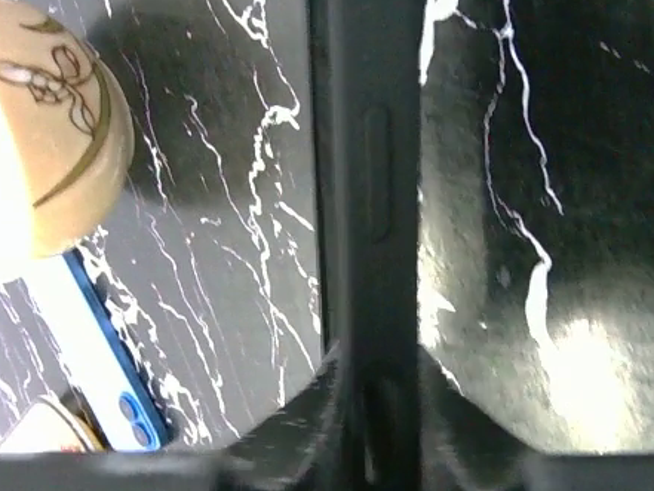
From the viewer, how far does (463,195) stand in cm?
16.8

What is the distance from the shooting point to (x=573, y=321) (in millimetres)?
156

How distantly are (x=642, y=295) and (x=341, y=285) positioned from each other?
0.102m

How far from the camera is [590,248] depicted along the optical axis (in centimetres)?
14.7

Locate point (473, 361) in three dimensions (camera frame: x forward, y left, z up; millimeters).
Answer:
(184, -48, -38)

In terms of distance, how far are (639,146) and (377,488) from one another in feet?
0.331

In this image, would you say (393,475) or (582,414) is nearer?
(393,475)

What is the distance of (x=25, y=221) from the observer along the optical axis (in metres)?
0.222

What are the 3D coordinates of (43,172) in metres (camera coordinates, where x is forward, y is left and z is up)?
(0.217, 0.099, 0.025)

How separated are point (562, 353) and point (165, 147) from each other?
7.24 inches

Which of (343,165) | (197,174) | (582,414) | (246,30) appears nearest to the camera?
(343,165)

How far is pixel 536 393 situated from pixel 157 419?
9.67 inches

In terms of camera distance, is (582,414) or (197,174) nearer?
(582,414)

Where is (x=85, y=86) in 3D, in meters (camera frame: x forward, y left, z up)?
(0.233, 0.091, 0.060)

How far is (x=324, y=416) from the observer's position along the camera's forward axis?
0.093 metres

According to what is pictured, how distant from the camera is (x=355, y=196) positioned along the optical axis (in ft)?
0.240

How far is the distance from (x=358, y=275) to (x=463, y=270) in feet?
0.349

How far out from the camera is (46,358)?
0.439 meters

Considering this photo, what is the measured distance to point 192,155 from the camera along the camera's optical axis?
0.817ft

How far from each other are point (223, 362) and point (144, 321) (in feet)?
0.211

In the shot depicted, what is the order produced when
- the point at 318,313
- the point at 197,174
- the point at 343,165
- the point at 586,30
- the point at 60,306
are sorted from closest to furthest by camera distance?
the point at 343,165
the point at 586,30
the point at 318,313
the point at 197,174
the point at 60,306

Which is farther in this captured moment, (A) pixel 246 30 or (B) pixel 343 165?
(A) pixel 246 30

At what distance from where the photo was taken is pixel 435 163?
171mm
